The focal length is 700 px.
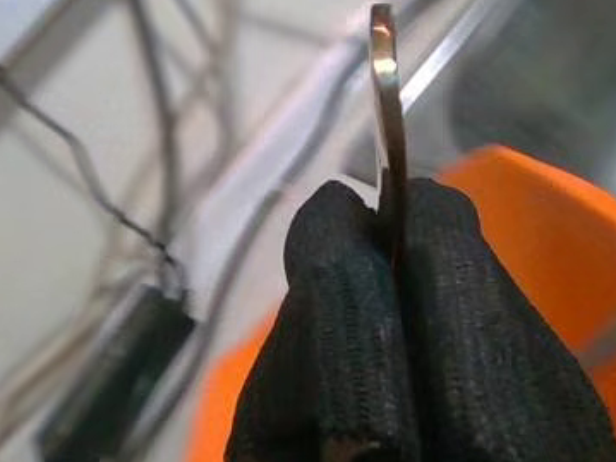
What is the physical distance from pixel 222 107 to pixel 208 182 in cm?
5.7

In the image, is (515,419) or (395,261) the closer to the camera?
(515,419)

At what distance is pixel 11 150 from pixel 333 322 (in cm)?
44.7

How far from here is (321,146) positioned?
506mm

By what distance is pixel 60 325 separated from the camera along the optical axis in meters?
0.506

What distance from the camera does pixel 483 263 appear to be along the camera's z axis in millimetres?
74

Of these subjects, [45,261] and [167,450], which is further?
[45,261]

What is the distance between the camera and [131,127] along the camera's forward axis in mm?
485

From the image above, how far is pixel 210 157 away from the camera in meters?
0.514

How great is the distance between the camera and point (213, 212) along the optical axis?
0.520 metres

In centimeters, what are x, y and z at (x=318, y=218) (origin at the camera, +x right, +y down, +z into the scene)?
(0.1, -0.1, 8.4)

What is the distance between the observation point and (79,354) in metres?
0.502

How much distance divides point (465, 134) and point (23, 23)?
279 millimetres

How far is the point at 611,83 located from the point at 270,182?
25.3 centimetres

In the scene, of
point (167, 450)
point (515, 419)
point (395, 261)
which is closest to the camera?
point (515, 419)

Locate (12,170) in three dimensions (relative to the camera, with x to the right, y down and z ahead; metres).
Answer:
(-0.196, -0.040, 0.467)

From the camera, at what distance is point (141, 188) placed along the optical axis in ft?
1.621
